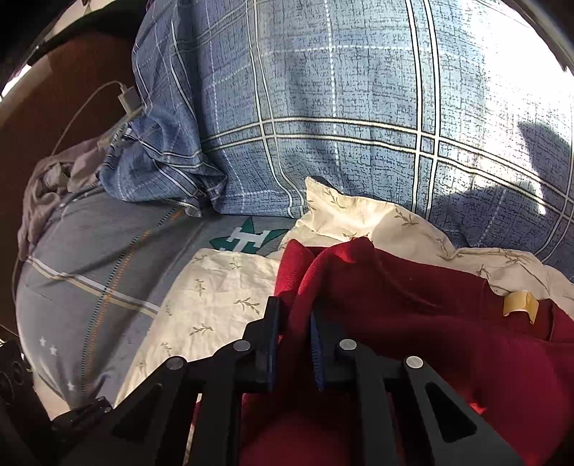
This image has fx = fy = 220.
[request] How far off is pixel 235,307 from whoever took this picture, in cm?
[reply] 17.7 centimetres
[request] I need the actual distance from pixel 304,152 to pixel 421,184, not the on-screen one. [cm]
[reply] 10.3 centimetres
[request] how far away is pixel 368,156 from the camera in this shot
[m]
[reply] 0.161 metres
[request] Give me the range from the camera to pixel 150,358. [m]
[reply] 0.165 metres
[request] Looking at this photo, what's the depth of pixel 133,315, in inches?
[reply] 8.7 inches
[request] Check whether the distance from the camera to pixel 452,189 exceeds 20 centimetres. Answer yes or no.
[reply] No
